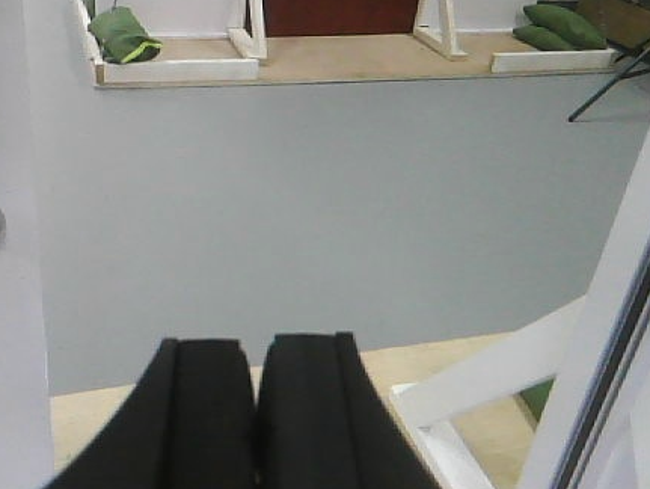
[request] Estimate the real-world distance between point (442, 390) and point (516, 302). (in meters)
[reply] 0.633 meters
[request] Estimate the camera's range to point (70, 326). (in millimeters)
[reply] 1533 millimeters
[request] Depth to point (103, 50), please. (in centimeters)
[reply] 264.2 centimeters
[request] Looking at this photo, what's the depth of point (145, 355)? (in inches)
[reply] 58.9 inches
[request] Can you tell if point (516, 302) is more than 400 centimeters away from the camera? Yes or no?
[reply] no
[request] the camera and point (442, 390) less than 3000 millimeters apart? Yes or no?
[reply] yes
